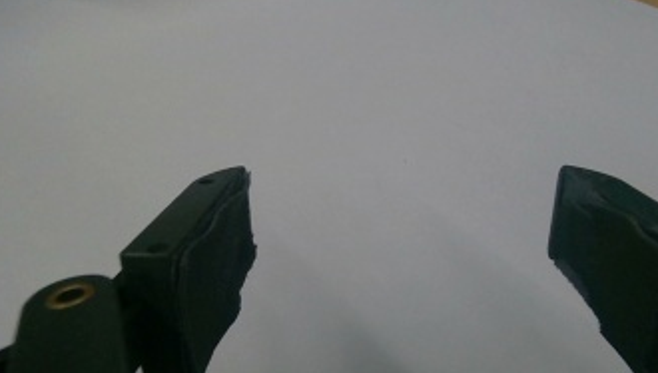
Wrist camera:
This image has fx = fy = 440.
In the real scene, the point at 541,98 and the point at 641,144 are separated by 2.1 inches, point to point.
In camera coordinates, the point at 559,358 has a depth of 5.3 inches.
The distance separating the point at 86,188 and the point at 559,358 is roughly 7.3 inches.
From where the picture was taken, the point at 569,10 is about 12.2 inches away.
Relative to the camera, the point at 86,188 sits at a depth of 7.1 inches.
